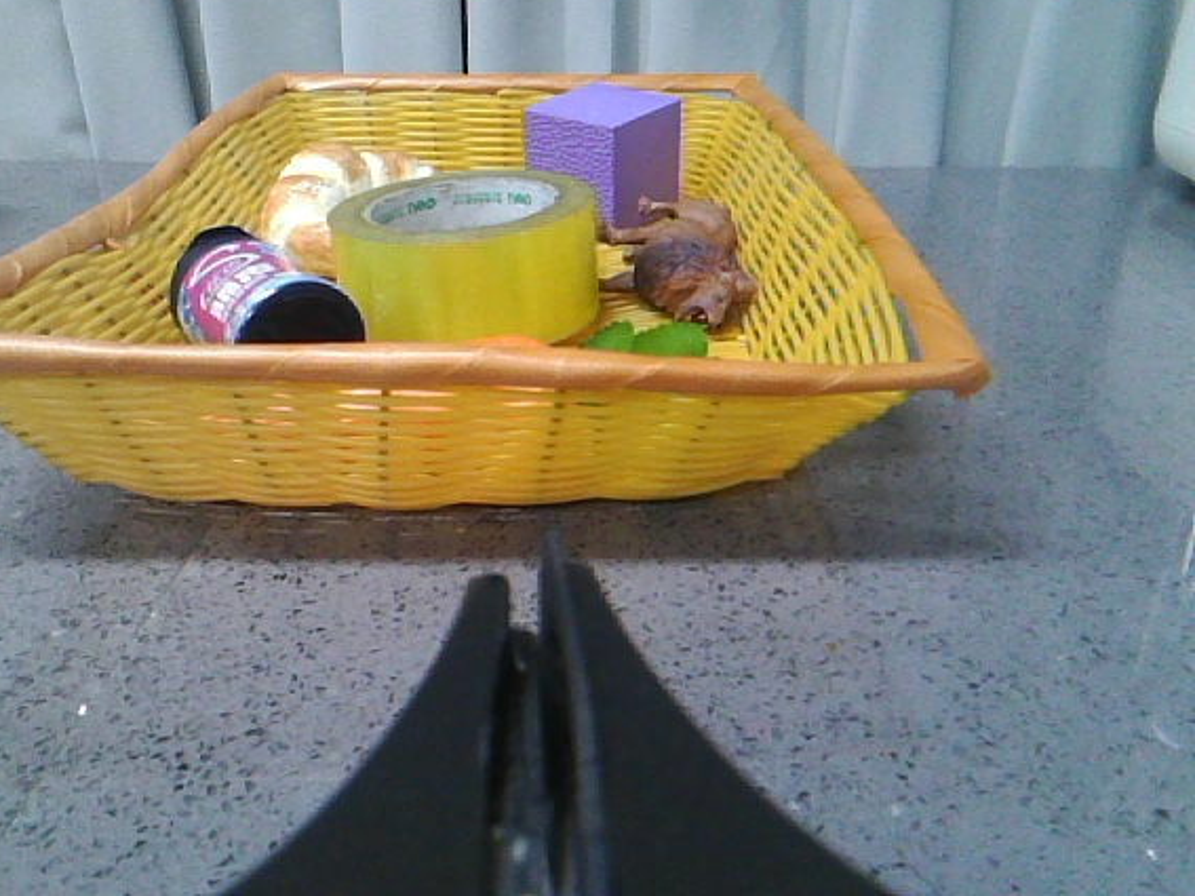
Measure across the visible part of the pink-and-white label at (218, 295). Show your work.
Real span ≈ 4.2 cm
Edges: (188, 331), (263, 243)
Span in the image = √((263 - 188)² + (331 - 243)²) = 116 px
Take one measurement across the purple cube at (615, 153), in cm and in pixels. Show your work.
Real span ≈ 8.1 cm
Edges: (525, 153), (681, 153)
Span in the image = 681 - 525 = 156 px
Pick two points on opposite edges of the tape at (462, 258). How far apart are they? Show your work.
Real span ≈ 10.4 cm
Edges: (334, 257), (595, 257)
Span in the image = 595 - 334 = 261 px
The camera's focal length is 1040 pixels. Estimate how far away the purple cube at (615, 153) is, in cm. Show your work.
Depth = focal length · real span / span in the image = 1040 · 8.1 / 156 = 54.0 cm
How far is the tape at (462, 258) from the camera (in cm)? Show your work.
Depth = focal length · real span / span in the image = 1040 · 10.4 / 261 = 41.4 cm
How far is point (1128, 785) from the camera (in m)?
0.215
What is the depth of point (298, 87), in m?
0.597
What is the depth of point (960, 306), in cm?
47.3
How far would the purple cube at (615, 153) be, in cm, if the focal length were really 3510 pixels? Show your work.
Depth = focal length · real span / span in the image = 3510 · 8.1 / 156 = 182.2 cm
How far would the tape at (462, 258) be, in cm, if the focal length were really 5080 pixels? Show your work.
Depth = focal length · real span / span in the image = 5080 · 10.4 / 261 = 202.4 cm
